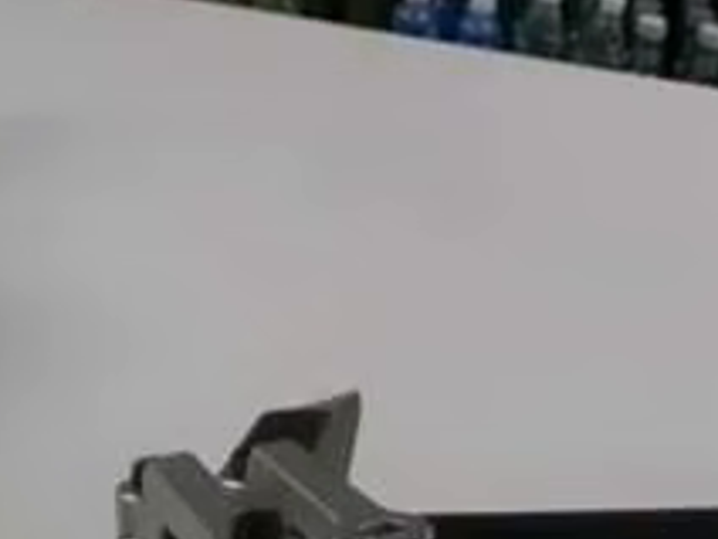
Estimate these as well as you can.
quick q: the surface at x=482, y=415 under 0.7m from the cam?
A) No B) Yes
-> B
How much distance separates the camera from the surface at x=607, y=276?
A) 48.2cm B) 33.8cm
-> A
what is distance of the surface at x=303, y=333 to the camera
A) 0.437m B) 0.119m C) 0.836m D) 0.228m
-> A
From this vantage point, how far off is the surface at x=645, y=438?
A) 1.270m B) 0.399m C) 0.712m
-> B
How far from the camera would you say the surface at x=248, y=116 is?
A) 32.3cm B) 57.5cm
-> B
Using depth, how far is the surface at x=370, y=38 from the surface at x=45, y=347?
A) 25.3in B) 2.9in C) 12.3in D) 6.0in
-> C
